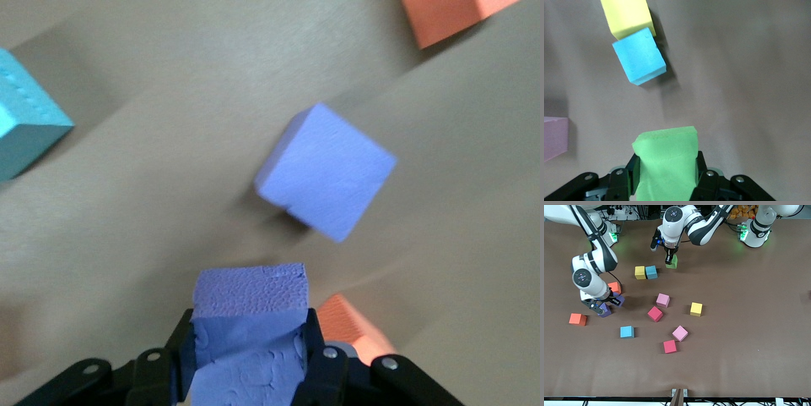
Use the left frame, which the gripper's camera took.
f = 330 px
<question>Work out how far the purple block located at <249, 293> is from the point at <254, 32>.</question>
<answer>17.2cm</answer>
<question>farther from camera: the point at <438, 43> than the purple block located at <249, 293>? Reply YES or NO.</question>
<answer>YES</answer>
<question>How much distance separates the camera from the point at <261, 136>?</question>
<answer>23.5cm</answer>
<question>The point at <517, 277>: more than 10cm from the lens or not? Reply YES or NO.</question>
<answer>YES</answer>
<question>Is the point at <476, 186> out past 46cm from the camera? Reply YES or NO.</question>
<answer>NO</answer>
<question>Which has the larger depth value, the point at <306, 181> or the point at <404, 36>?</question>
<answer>The point at <404, 36></answer>
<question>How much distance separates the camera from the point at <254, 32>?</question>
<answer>22.0cm</answer>
